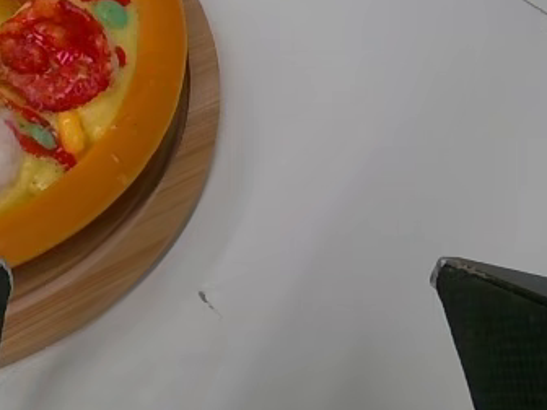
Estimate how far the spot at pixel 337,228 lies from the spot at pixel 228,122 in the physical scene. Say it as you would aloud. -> five centimetres
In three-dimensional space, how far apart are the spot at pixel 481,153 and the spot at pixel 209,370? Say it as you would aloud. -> thirteen centimetres
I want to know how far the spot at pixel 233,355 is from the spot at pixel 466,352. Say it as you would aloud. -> nine centimetres
